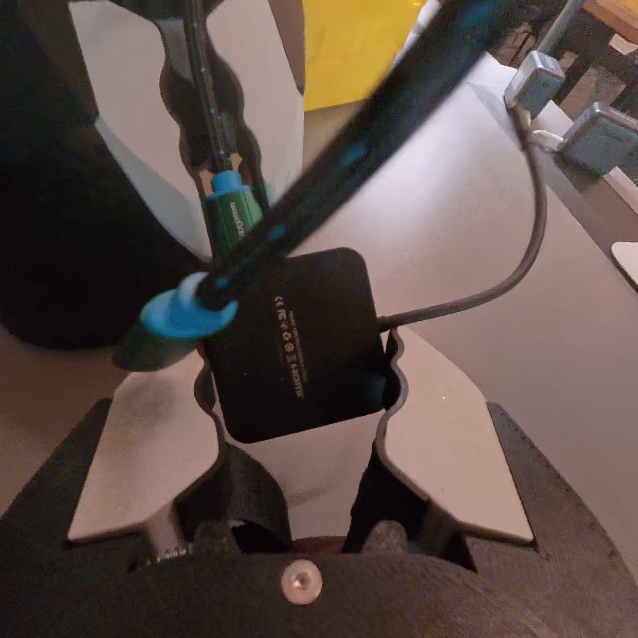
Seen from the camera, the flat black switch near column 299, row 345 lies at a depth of 12 cm.
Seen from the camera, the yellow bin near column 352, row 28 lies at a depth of 34 cm.
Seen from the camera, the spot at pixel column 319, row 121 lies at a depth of 39 cm.
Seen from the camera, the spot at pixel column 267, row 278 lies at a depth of 12 cm.
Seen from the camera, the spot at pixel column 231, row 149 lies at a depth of 17 cm.
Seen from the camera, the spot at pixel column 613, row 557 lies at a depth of 6 cm.
